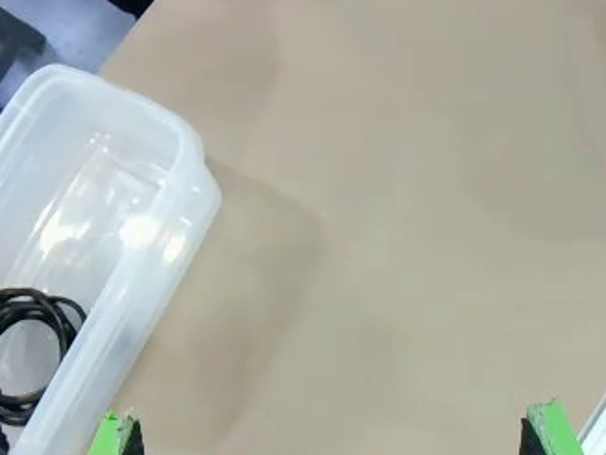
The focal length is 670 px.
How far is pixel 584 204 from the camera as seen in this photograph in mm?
517

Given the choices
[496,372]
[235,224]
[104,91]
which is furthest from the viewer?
[235,224]

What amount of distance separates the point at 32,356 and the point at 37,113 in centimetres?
22.9

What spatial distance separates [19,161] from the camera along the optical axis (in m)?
0.60

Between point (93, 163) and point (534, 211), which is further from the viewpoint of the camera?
point (93, 163)

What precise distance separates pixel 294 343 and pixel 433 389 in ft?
0.40

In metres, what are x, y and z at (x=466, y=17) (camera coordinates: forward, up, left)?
(0.601, 0.199, -0.153)

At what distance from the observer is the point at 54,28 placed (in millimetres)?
2035

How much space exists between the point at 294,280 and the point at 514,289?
18.4 cm

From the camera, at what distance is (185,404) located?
1.843 ft

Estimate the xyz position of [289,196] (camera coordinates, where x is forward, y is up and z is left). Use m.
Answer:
(0.594, 0.027, 0.012)

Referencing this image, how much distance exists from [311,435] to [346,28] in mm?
379

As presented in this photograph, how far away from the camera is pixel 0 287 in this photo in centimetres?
62.4

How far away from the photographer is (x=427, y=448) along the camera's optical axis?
49.4cm

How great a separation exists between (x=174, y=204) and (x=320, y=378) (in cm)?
18.2

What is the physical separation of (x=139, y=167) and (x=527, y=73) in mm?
376

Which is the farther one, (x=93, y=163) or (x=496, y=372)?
(x=93, y=163)

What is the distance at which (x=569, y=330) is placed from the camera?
1.611 ft

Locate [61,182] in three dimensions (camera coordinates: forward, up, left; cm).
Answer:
(64.4, 4.6, 24.2)

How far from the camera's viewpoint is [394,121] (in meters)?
0.59

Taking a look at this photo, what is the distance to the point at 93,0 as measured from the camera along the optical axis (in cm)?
202.0

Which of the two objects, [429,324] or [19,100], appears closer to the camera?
[429,324]

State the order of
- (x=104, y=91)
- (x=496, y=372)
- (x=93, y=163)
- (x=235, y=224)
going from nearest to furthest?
1. (x=496, y=372)
2. (x=104, y=91)
3. (x=235, y=224)
4. (x=93, y=163)
